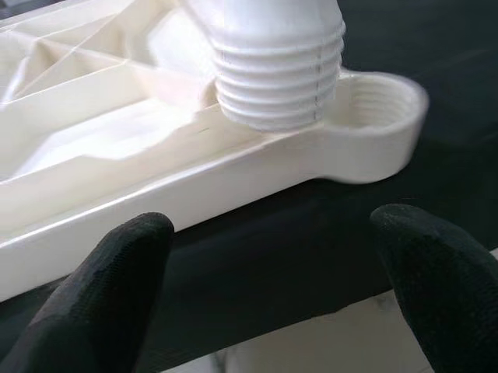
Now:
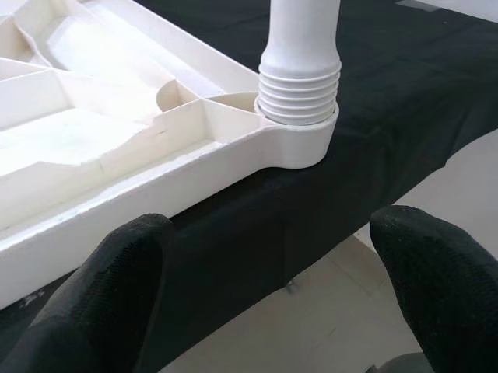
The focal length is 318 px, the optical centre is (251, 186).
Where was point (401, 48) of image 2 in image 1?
out of view
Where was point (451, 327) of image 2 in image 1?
on the gripper
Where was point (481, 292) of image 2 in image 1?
on the gripper
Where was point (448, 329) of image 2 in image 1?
on the gripper
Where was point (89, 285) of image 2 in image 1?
on the gripper
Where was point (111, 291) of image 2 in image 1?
on the gripper
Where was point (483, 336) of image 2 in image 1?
on the gripper
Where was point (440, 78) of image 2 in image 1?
out of view
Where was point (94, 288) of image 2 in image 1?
on the gripper
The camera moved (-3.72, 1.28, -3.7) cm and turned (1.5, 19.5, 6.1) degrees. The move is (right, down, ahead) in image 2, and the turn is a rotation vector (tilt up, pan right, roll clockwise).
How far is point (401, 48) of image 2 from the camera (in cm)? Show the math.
Same point in image 1: out of view, so can't triangulate
Depth by eye ≈ 39.6 cm
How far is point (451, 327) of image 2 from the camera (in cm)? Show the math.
Same point in image 1: it moves with the camera, so can't triangulate
Depth by eye ≈ 6.7 cm
